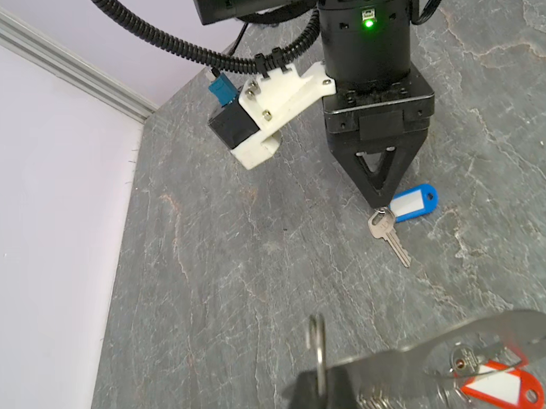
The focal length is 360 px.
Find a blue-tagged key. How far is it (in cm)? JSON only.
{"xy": [413, 203], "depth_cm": 28.0}
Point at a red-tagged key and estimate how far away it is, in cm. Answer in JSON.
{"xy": [512, 389], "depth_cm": 20.4}
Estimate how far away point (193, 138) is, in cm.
56.6
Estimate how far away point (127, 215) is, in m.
0.61
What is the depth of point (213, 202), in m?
0.47
